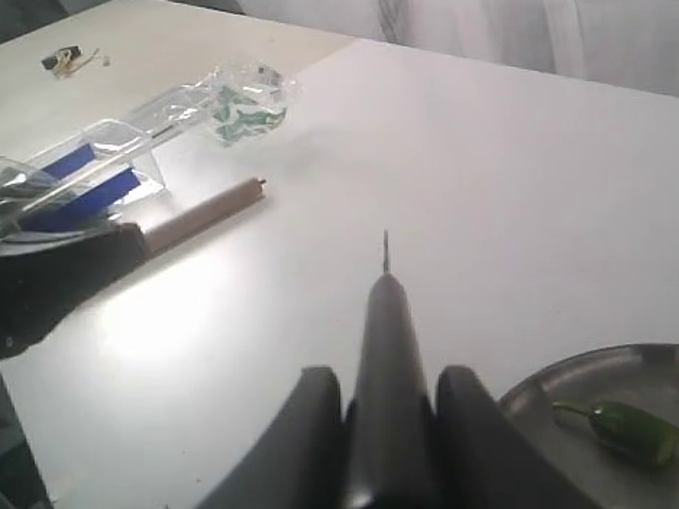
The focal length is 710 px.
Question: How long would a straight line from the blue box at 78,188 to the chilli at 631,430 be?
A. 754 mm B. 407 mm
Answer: A

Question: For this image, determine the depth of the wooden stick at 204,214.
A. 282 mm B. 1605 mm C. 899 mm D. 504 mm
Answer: C

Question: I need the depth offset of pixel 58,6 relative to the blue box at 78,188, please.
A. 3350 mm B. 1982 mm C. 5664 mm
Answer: B

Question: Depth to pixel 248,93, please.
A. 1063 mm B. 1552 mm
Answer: A

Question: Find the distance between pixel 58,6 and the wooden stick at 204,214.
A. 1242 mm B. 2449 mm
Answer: B

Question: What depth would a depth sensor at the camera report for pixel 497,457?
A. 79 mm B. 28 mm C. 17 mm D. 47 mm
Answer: A

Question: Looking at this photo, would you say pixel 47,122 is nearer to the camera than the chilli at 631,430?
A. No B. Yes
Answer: A

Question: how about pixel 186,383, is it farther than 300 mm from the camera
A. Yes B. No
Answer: A

